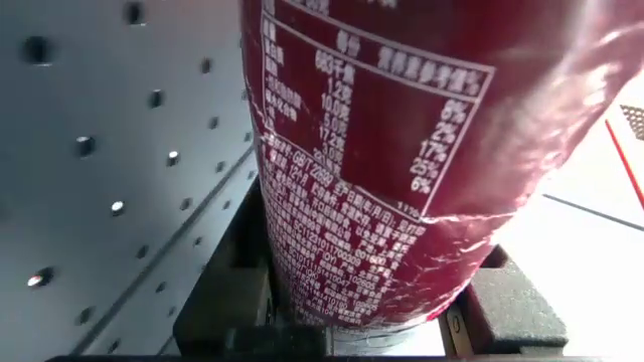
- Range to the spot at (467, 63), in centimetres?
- approximately 4 cm
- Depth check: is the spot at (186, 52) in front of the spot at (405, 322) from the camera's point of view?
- no
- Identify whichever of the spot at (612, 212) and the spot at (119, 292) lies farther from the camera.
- the spot at (612, 212)
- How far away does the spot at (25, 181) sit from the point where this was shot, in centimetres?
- approximately 7 cm
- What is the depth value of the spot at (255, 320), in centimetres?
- approximately 7 cm
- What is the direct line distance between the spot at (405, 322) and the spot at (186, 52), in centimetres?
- approximately 10 cm
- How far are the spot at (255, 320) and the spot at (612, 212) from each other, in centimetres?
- approximately 31 cm
